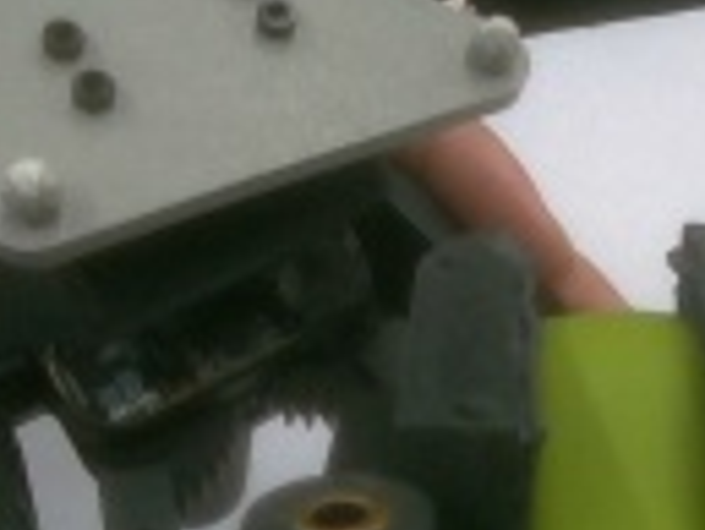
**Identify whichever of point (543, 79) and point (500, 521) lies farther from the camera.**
point (543, 79)

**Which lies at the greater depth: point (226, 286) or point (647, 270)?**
point (647, 270)

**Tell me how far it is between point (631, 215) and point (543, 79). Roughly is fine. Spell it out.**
four inches

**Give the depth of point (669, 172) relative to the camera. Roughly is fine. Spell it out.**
seventeen inches

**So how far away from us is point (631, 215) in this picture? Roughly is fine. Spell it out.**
sixteen inches

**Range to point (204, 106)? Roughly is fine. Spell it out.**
five inches

